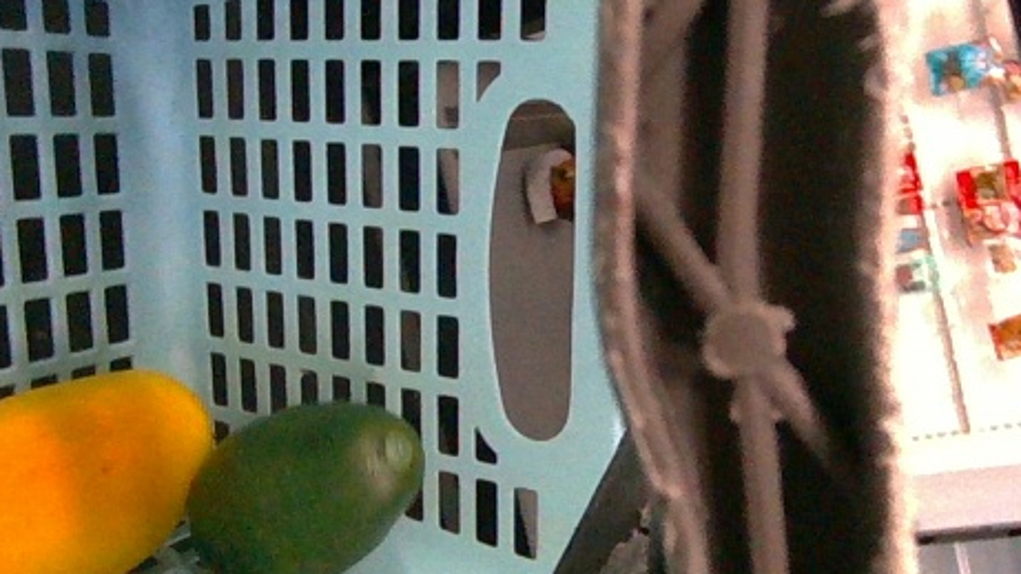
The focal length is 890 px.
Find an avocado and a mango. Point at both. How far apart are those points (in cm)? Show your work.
Avocado: at (304, 493), depth: about 27.9 cm
Mango: at (32, 506), depth: about 26.5 cm
Difference in the image plane: about 7.8 cm
Depth difference = 27.9 - 26.5 = 1.4 cm
Total distance = sqrt(difference in the image plane^2 + depth difference^2) = sqrt(7.8^2 + 1.4^2) = 7.9 cm
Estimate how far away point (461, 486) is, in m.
0.303
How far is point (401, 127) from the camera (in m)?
0.282
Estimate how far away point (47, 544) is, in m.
0.268
